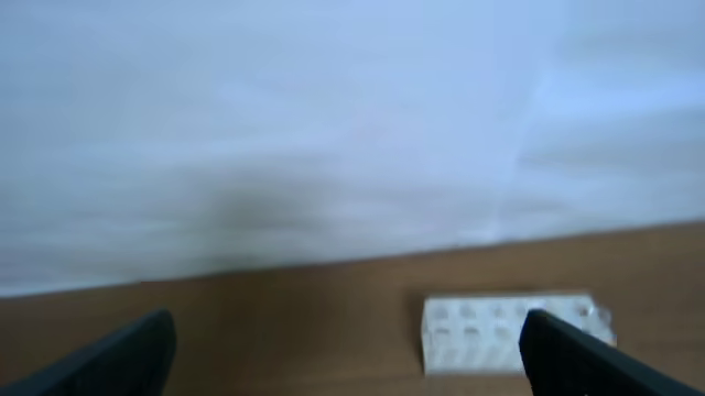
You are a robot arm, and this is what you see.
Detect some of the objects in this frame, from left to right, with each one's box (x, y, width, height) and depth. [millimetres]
white sheet: [0, 0, 557, 295], 355 mm
white perforated plastic block: [422, 294, 194, 81], 363 mm
white sheet: [497, 0, 208, 241], 397 mm

